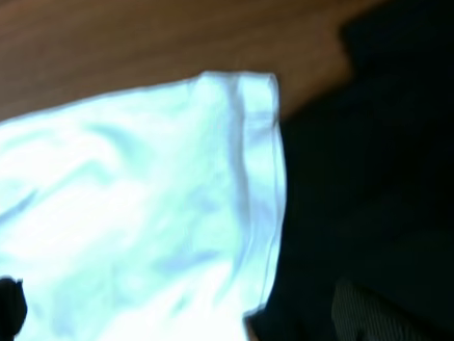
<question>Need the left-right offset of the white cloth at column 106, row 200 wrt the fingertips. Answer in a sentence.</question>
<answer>Laterally, the white cloth at column 106, row 200 lies away from the gripper tips by 0.07 m left.</answer>
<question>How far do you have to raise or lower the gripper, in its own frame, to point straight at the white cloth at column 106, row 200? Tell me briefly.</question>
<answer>Move the gripper 0.08 m down.</answer>
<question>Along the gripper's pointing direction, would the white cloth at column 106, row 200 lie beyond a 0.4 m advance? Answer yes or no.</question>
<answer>No.</answer>
